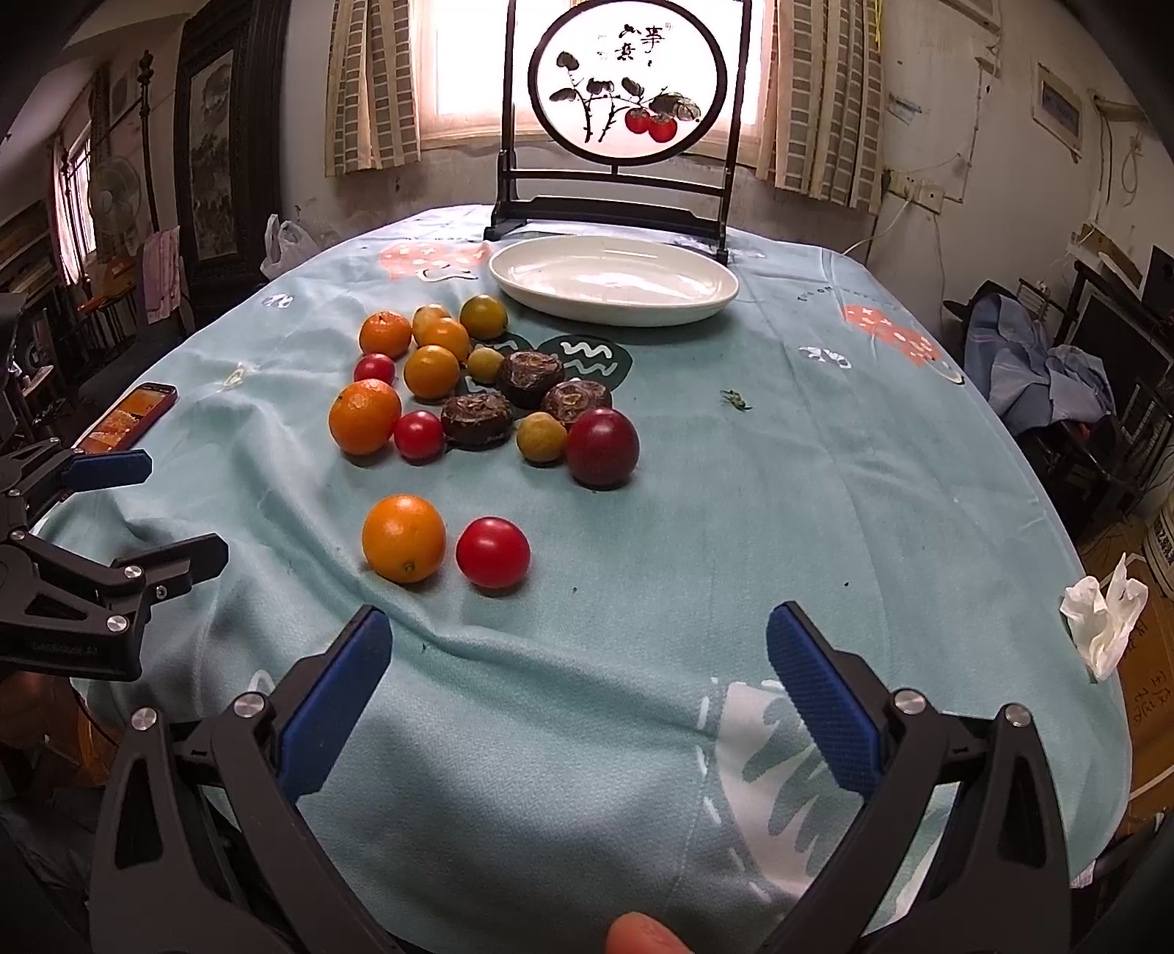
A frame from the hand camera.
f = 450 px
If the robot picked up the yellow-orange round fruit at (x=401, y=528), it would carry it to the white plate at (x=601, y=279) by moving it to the right in the frame.
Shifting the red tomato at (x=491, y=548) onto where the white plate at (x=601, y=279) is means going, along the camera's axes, 0.058 m to the right, 0.248 m up and 0.288 m forward.
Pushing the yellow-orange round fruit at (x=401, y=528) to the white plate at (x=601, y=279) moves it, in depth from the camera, farther
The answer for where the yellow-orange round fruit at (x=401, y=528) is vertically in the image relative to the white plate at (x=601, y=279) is down.
